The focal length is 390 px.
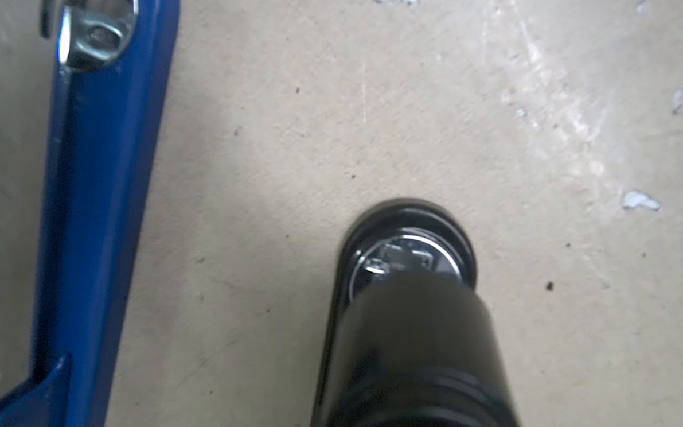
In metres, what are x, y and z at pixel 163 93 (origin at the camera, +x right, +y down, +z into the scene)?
(-0.044, -0.028, 0.101)

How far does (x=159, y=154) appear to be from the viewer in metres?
0.105

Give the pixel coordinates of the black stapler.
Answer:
[402, 369]

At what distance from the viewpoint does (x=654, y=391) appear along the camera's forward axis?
0.106 m

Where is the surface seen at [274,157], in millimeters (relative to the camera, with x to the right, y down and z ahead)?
(-17, -13, 103)

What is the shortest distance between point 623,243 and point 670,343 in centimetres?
3.3

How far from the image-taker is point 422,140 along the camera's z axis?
0.324 feet

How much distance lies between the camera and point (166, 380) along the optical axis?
0.388 feet

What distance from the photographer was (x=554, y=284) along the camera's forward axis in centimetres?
10.3

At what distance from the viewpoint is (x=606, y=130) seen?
0.095 metres

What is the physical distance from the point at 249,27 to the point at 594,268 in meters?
0.108

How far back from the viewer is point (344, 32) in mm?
96

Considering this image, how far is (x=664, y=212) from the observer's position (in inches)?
3.81

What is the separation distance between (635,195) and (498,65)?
0.049 m

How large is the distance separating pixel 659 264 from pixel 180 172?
0.131 m
